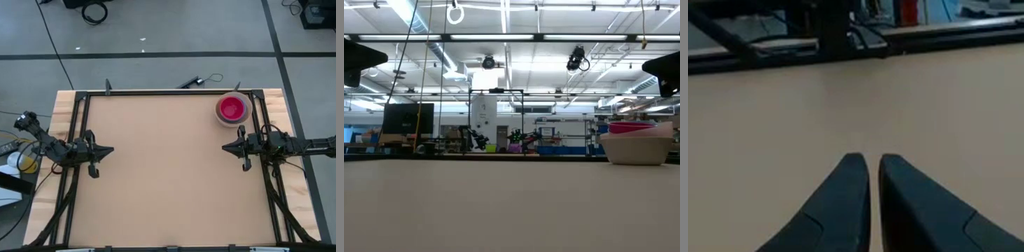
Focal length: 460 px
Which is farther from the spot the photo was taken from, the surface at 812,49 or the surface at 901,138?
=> surface at 812,49
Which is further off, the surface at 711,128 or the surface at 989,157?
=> surface at 711,128
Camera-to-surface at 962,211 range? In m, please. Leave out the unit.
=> 0.077
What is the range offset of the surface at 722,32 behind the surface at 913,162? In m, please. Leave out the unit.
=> 0.268
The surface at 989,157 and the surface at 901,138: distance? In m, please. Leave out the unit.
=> 0.093
